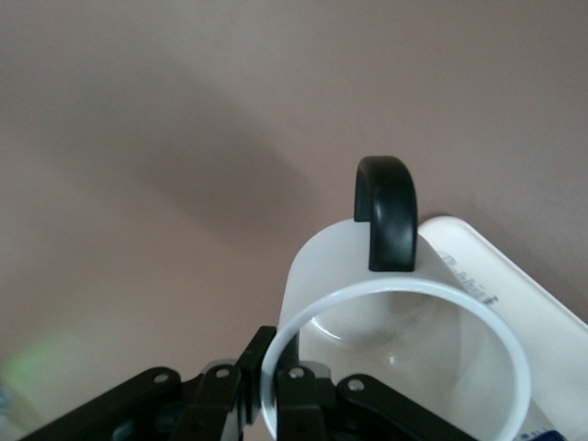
less depth (the spot at pixel x=107, y=276 vs the spot at pixel x=446, y=303) ... spot at pixel x=446, y=303
the spot at pixel x=286, y=210 distance to camera (cm) ... 39
measured depth of the spot at pixel x=350, y=51 (cm) ... 35
the spot at pixel x=49, y=347 distance from lens (cm) ... 46
the spot at pixel x=427, y=32 distance from viewpoint (cm) ... 33
camera-to-spot at pixel x=243, y=123 distance (cm) ... 37
the spot at pixel x=286, y=210 ↔ the spot at pixel x=427, y=32 distance (cm) ... 22
